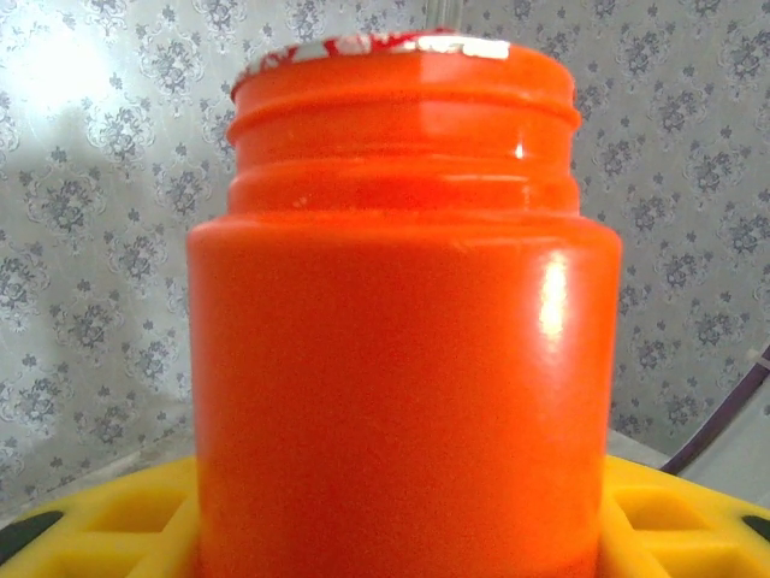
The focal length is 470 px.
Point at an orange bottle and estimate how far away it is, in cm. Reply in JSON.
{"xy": [404, 282], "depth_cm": 4.6}
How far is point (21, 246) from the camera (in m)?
0.43
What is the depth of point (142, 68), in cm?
46.3
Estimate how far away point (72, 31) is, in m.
0.41
